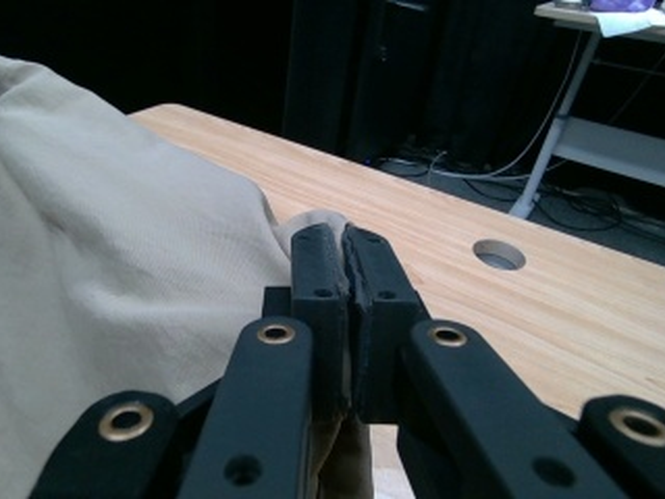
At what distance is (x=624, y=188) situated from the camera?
2.007 metres

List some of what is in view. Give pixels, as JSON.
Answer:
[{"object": "cloth", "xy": [46, 258]}]

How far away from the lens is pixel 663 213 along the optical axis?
1.946 metres

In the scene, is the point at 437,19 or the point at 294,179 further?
the point at 437,19

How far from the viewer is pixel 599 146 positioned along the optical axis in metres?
1.718

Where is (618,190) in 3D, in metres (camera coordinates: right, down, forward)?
(1.219, -0.254, 2.022)

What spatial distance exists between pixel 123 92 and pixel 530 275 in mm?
1310

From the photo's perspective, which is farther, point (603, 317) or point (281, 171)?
point (281, 171)

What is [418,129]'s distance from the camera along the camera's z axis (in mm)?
2198

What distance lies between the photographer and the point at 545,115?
6.264ft

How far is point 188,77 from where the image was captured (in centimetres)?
150.1

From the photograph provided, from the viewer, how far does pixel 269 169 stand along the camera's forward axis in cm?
55.4

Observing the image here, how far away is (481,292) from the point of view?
405 millimetres

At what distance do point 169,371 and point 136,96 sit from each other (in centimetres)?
146.0

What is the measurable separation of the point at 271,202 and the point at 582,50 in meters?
1.634

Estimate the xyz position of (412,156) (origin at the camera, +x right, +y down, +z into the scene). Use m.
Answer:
(0.378, -0.444, 2.198)

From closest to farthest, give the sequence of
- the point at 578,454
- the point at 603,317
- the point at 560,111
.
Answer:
1. the point at 578,454
2. the point at 603,317
3. the point at 560,111

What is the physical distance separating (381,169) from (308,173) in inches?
61.39
